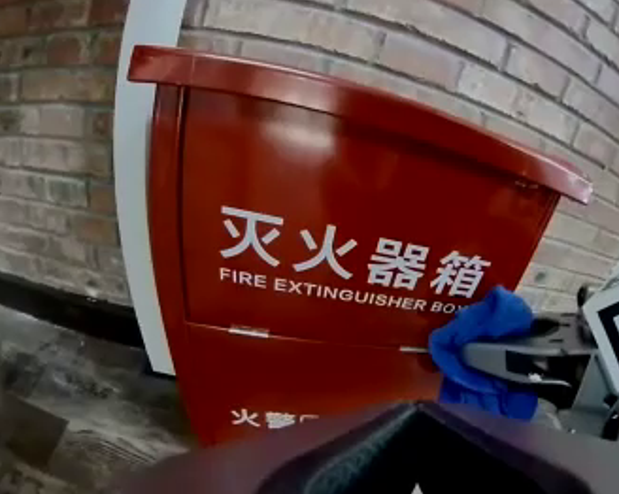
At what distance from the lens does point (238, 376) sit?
307 millimetres

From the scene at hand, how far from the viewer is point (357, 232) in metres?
0.219

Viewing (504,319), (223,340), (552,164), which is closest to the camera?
(552,164)

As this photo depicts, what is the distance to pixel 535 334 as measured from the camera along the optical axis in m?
0.175

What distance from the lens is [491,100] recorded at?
1.155 feet

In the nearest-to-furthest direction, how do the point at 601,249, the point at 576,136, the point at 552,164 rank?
the point at 552,164, the point at 576,136, the point at 601,249

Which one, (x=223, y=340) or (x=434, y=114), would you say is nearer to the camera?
(x=434, y=114)

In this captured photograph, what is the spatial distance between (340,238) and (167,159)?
142 millimetres

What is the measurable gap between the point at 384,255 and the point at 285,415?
0.251m

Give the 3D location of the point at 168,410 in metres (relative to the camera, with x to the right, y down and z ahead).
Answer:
(-0.277, 0.288, 0.499)

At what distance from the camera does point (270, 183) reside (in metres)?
0.212

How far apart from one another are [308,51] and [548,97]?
0.384 meters

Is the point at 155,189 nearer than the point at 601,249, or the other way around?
the point at 155,189

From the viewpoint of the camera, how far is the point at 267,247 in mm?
235

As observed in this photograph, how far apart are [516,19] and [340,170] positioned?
408mm

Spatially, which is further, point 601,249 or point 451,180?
point 601,249

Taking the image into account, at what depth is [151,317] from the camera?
1.607 ft

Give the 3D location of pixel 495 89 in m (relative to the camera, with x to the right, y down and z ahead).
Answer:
(0.263, -0.254, 0.344)

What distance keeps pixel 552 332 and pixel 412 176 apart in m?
0.169

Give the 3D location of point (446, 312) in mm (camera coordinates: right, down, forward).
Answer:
(127, 63, 245)

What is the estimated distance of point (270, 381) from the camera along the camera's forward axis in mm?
308

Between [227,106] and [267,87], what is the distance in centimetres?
3.4

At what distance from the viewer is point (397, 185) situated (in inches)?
7.82
